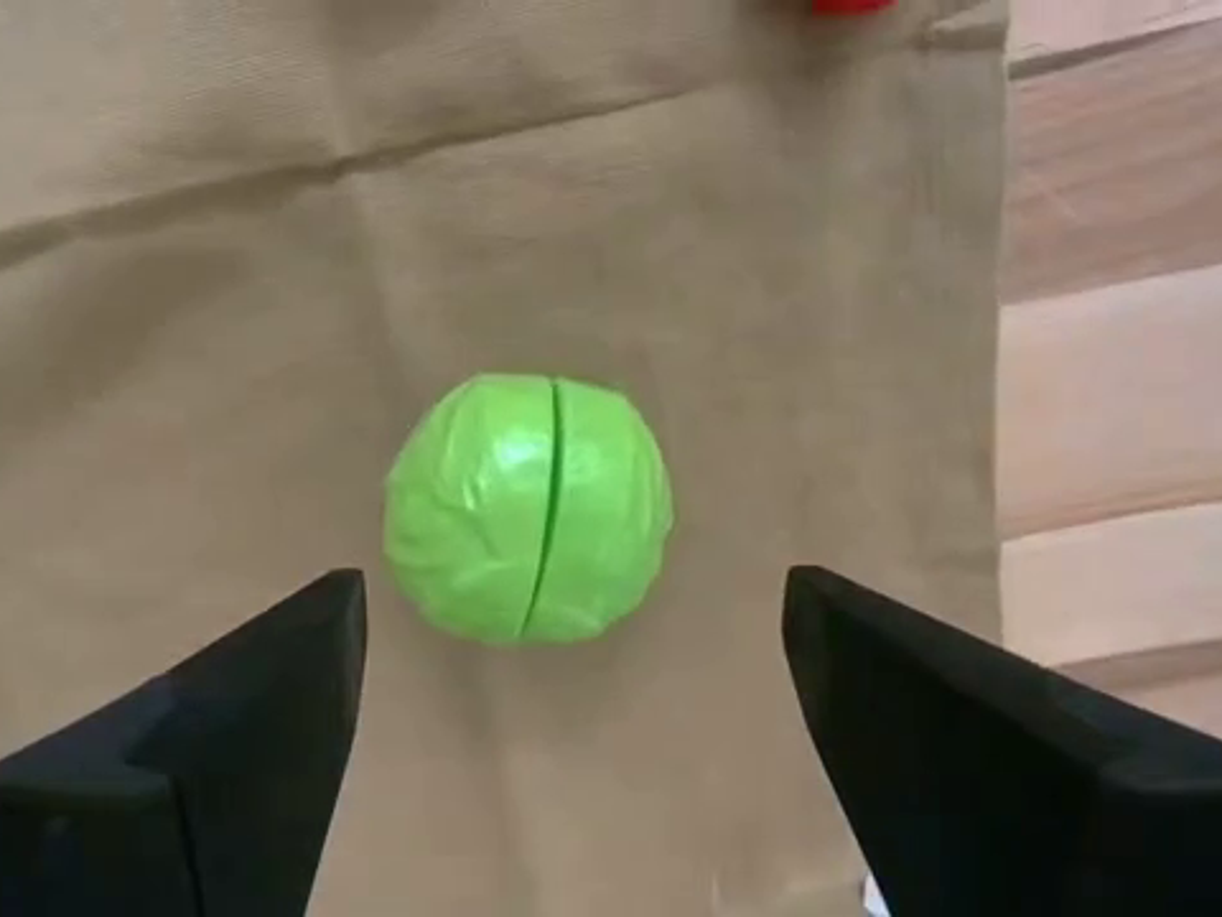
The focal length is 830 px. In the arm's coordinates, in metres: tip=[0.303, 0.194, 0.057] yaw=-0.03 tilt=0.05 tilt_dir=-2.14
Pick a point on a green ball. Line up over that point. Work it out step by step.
Green ball: pixel (530, 510)
Going straight down, the gripper lands at: (579, 525)
Gap right in the image ≈ -0.007 m
Gap up in the image ≈ 0.003 m
Image right, in the arm's axes = (cos(yaw), sin(yaw)) = (cos(-0.03), sin(-0.03)) = (1.000, -0.030)
Image up, in the arm's axes = (-sin(yaw), cos(yaw)) = (0.030, 1.000)
Move = gap right * image right + gap up * image up = -0.007 * (1.000, -0.030) + 0.003 * (0.030, 1.000) = (-0.007, 0.003) m
Target = tip + move = (0.303, 0.194) + (-0.007, 0.003) = (0.296, 0.197) m
Distance to move = sqrt((-0.007)^2 + 0.003^2) = 0.008 m
Lined up already (within 0.02 m)? 0.008 < 0.02, so yes
